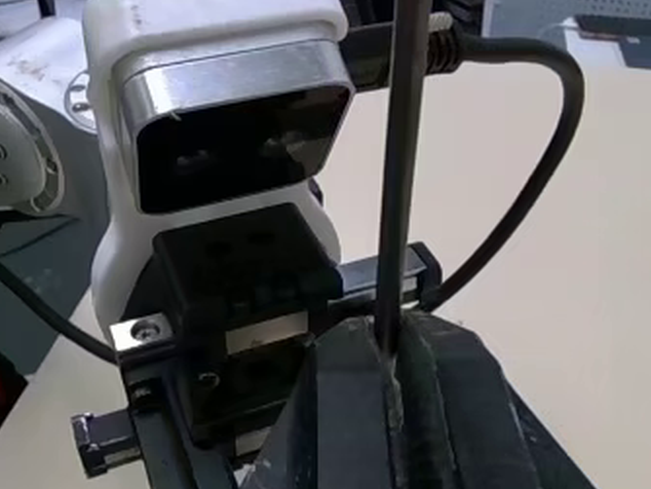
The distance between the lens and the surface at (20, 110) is 23.9 centimeters.
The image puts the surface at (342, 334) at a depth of 8.5 centimeters.
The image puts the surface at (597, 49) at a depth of 105.7 centimeters.
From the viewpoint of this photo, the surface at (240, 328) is 15.8 centimeters away.
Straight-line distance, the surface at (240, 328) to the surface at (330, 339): 7.7 centimeters.
